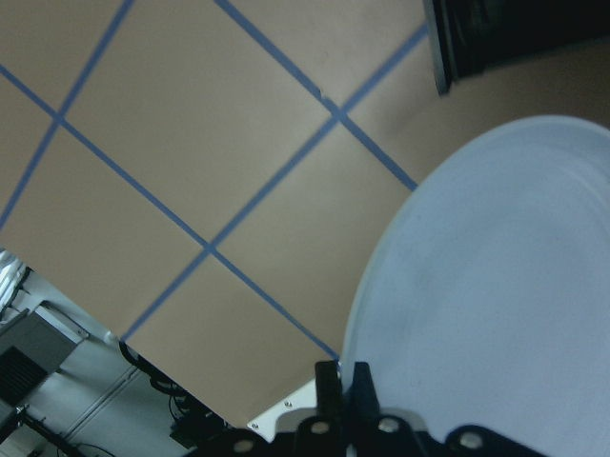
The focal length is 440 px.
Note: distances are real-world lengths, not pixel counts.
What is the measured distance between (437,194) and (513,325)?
80 mm

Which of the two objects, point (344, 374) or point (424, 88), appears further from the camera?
point (424, 88)

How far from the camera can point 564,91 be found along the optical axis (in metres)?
0.390

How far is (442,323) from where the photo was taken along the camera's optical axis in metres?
0.213

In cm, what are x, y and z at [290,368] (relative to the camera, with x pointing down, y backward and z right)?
(19.1, -60.7, -2.4)

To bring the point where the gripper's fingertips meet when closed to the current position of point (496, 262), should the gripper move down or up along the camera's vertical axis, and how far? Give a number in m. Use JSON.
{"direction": "up", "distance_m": 0.042}

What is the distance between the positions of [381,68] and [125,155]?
0.306 m

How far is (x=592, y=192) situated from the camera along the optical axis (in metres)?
0.217

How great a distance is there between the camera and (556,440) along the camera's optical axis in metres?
0.220

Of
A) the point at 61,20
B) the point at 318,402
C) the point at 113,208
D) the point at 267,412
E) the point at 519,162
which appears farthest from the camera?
the point at 267,412

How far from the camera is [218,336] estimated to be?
1.996 feet

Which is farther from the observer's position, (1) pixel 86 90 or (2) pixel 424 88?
(1) pixel 86 90

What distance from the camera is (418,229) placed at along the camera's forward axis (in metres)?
0.202

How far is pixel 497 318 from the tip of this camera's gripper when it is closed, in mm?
101

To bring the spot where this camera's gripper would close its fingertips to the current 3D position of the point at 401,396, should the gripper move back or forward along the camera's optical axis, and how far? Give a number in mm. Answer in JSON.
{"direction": "forward", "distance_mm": 40}

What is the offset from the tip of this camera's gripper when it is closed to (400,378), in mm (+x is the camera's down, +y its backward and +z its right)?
(11, -42, 30)

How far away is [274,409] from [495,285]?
1.586 feet

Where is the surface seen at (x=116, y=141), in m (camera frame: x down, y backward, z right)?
(-0.103, -0.510, -0.220)

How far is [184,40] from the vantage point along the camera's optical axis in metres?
0.443

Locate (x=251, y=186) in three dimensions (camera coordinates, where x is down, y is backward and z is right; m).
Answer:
(-0.050, -0.497, -0.063)

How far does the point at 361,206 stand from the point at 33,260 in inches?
18.62

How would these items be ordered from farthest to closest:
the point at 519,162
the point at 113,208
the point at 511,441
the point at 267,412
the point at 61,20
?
the point at 267,412, the point at 113,208, the point at 61,20, the point at 519,162, the point at 511,441

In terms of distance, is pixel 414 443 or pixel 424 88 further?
pixel 424 88

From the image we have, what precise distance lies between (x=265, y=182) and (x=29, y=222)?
0.346 m

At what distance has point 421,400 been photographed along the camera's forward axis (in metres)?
0.205

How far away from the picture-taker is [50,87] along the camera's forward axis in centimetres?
49.8

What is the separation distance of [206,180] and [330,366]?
1.276 feet
